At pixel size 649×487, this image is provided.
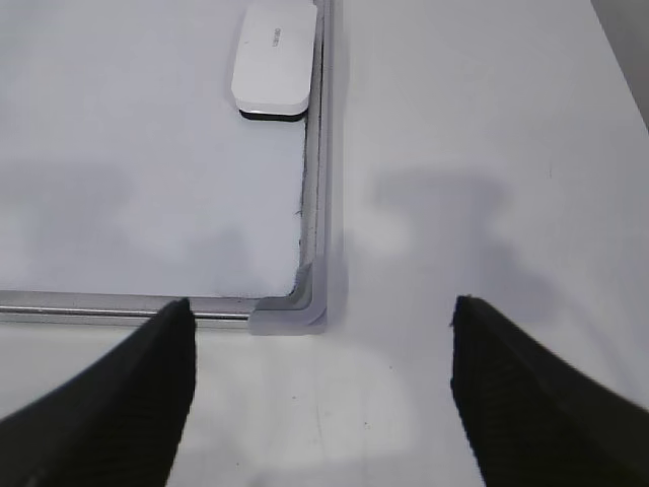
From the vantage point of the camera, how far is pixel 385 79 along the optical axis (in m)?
0.44

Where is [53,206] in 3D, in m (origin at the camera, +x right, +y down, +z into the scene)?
(-0.192, -0.013, 0.352)

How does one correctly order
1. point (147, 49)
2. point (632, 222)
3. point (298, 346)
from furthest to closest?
point (147, 49) → point (632, 222) → point (298, 346)

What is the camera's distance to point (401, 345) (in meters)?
0.31

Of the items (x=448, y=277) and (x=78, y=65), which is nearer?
(x=448, y=277)

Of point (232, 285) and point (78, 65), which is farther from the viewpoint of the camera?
point (78, 65)

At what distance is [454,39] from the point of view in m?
0.48

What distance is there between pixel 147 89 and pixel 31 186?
0.395 ft

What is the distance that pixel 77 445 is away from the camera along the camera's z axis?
2.66 inches

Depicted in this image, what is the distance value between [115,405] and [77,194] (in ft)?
1.04

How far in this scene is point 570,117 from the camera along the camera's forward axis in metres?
0.43

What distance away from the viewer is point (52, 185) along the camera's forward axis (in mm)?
362

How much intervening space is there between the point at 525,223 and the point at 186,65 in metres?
0.31

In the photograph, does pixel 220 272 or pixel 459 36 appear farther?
pixel 459 36

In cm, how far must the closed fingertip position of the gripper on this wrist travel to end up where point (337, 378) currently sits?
18.9

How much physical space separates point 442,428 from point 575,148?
25.6cm

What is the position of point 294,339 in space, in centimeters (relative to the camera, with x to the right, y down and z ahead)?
(-2.0, 7.1, 31.1)

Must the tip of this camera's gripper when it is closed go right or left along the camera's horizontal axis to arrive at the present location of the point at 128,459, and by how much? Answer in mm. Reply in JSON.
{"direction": "left", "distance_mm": 32}

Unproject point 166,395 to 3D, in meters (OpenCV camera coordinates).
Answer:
(-0.032, 0.034, 0.102)

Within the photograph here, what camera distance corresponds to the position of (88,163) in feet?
1.23

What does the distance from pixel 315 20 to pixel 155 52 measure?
0.14 metres

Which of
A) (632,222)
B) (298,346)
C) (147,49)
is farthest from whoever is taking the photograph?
(147,49)

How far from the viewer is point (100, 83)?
1.380 feet

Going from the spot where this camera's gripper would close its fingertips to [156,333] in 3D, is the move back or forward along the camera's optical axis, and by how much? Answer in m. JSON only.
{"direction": "back", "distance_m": 0.022}

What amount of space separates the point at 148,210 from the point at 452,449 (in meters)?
0.25

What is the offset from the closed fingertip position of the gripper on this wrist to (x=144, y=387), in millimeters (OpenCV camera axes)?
(-32, 4, -30)

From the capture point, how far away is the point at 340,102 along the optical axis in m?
0.43
